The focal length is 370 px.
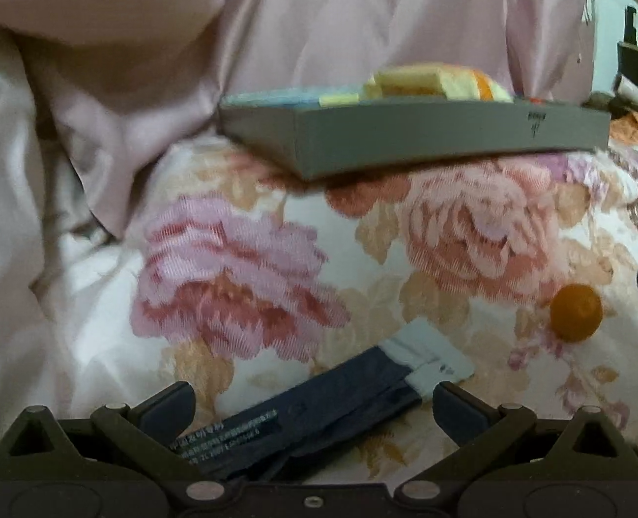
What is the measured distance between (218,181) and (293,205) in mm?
48

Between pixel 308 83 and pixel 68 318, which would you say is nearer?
pixel 68 318

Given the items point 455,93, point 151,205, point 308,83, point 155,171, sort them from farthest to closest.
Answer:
point 308,83 → point 155,171 → point 455,93 → point 151,205

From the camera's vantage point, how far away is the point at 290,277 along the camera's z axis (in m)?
0.19

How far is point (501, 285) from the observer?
0.709ft

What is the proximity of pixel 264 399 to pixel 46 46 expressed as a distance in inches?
9.56

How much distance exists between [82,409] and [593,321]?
277 millimetres

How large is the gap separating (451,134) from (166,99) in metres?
0.25

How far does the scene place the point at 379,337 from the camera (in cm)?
18.5

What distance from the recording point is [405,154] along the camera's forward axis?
198mm

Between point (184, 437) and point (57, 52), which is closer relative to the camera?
point (184, 437)

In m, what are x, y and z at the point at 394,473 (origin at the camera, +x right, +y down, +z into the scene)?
(0.031, 0.085, 0.128)

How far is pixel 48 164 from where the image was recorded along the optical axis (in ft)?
0.67

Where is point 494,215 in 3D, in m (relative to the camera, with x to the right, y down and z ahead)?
(0.116, -0.031, 0.224)

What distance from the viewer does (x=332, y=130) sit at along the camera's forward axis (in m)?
0.17

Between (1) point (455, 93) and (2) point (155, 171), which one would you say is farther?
(2) point (155, 171)

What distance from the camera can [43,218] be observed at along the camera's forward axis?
0.680 ft

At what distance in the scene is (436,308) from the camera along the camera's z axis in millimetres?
199

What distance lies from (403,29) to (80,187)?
463 mm

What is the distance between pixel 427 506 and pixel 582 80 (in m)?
1.17

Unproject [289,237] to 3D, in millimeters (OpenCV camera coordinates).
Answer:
(-15, -11, 190)

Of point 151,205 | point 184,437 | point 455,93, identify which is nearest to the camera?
point 184,437

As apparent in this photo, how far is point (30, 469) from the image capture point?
0.156ft
